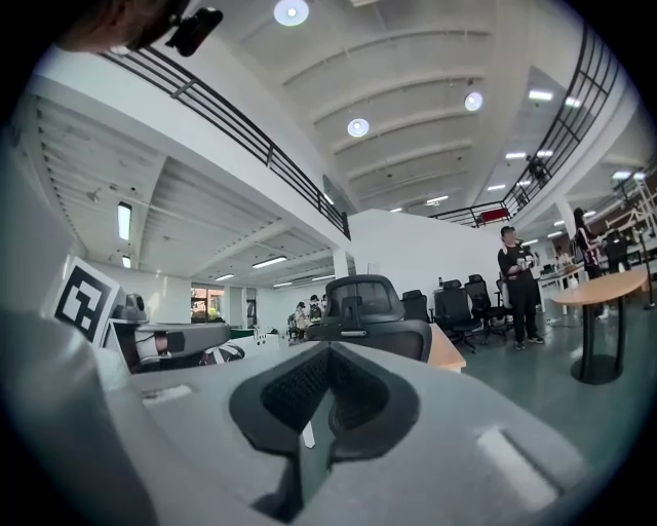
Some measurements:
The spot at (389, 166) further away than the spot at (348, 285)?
Yes.
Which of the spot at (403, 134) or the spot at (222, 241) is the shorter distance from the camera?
The spot at (222, 241).
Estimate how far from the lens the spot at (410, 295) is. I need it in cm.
272 centimetres.
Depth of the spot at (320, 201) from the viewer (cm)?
338 centimetres.
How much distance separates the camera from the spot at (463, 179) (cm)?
566 centimetres.
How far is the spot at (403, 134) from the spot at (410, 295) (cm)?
538 centimetres.
